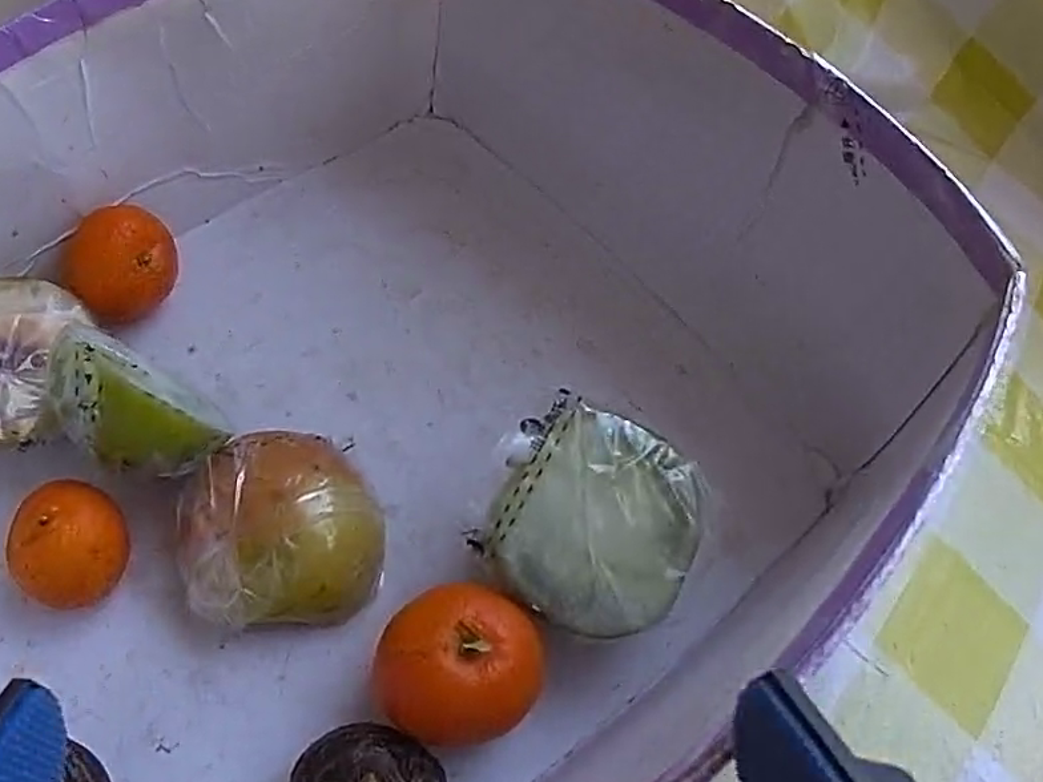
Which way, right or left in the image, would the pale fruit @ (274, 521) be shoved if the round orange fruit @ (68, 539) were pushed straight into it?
Right

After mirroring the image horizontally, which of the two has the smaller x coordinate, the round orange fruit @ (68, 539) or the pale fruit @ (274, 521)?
The pale fruit

